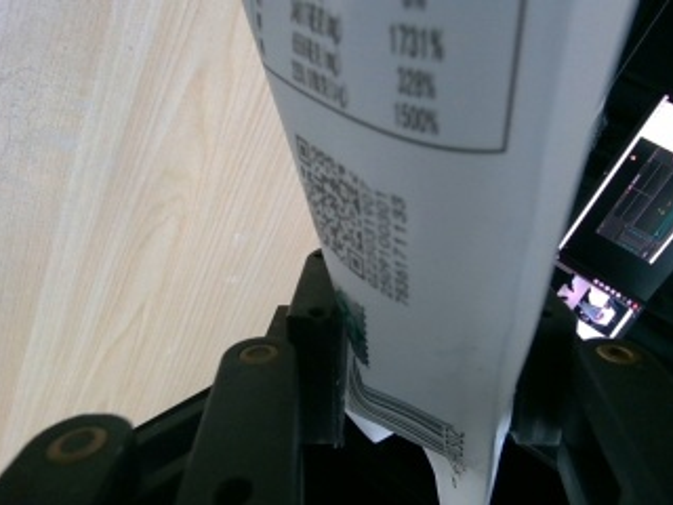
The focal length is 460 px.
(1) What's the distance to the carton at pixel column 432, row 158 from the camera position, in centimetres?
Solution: approx. 5.1 centimetres
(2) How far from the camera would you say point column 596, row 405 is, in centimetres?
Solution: approx. 6.3 centimetres
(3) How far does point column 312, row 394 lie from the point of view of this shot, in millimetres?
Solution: approx. 83 millimetres
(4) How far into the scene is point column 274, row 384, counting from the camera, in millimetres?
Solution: approx. 65 millimetres
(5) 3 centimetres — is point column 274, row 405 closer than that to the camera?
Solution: no
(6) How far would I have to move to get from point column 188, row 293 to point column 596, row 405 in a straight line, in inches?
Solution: approx. 12.3 inches
